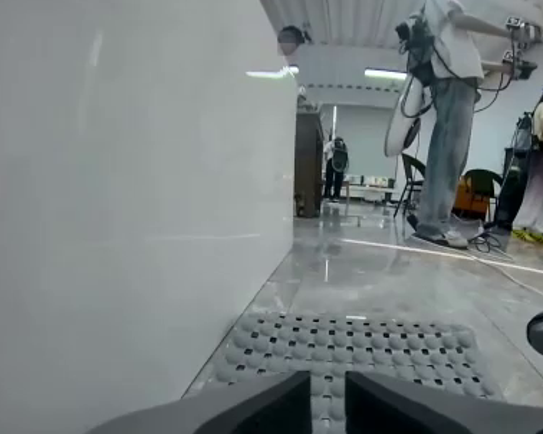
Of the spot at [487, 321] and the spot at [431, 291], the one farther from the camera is the spot at [431, 291].
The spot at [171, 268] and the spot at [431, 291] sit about 513mm from each other.
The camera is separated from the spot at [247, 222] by 396mm.
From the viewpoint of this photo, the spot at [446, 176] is 843mm away.
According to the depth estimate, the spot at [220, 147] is 299mm from the camera.
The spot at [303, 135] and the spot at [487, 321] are 1517mm apart.
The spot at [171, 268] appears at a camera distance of 209mm.
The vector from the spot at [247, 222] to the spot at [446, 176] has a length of 993mm.
